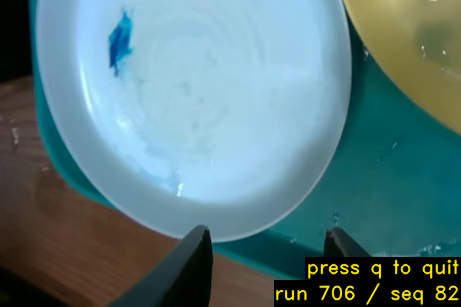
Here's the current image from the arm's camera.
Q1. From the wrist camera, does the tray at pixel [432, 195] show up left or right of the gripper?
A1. Relative to my fingers, the tray at pixel [432, 195] is on my right.

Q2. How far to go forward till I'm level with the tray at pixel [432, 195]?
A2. The axial distance from the jaws to the tray at pixel [432, 195] is 0.045 metres.

